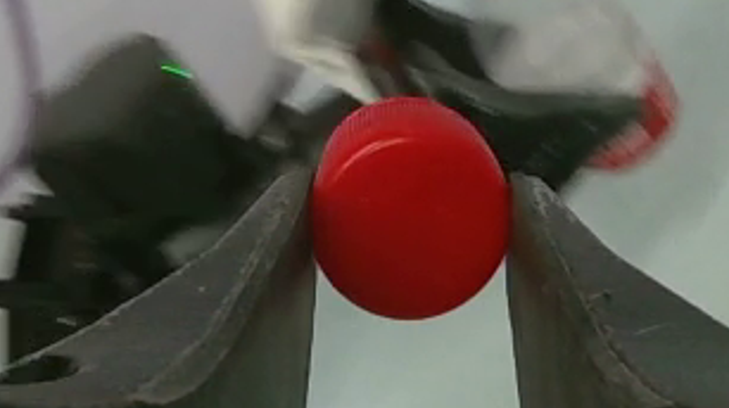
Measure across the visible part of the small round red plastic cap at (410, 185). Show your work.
True size: about 3.3 cm
Opposite edges: (410, 98), (410, 319)
Size in pixels = 319 - 98 = 221 px
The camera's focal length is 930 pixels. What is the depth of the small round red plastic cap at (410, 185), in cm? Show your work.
Depth = focal length * true size / size in pixels = 930 * 3.3 / 221 = 13.9 cm
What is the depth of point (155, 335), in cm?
8.4
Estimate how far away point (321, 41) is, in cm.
34.5
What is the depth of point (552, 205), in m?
0.13
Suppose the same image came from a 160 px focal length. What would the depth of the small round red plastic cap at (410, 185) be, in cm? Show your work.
Depth = focal length * true size / size in pixels = 160 * 3.3 / 221 = 2.4 cm
